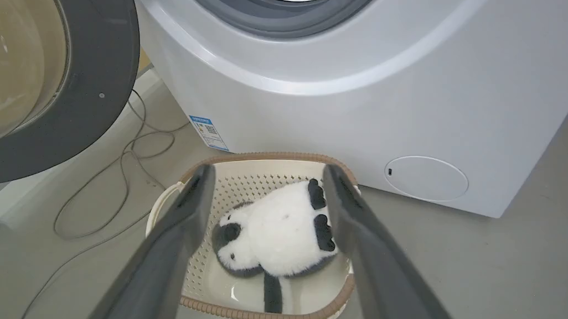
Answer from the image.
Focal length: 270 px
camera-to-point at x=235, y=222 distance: 447 mm.
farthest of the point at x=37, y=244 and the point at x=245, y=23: The point at x=37, y=244.
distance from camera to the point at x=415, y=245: 462 mm.
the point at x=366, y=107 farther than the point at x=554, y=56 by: 134 mm.
